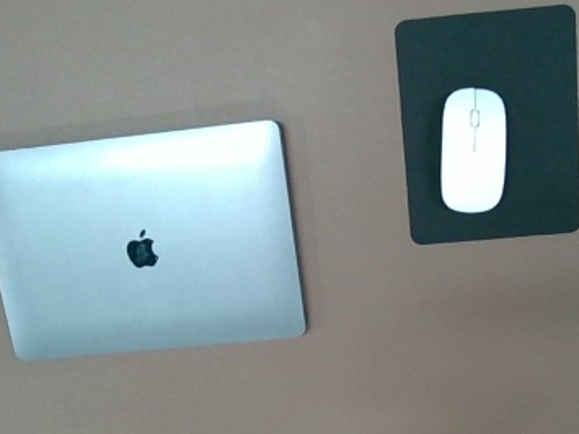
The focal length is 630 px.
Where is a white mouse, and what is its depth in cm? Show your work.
Position in the image: (475, 111)
Opposite edges: (473, 88), (473, 212)
Apparent span = 212 − 88 = 124 px
True span ≈ 11.3 cm
Depth = focal length × true span ÷ apparent span = 630 × 11.3 ÷ 124 = 57.4 cm
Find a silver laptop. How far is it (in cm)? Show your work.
Position in the image: (142, 242)
Opposite edges: (126, 138), (151, 348)
Apparent span = √((151 − 126)² + (348 − 138)²) = 211 px
True span ≈ 21.1 cm
Depth = focal length × true span ÷ apparent span = 630 × 21.1 ÷ 211 = 63.0 cm
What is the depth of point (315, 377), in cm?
65.0
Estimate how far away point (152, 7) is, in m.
0.583
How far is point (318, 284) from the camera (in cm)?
63.0
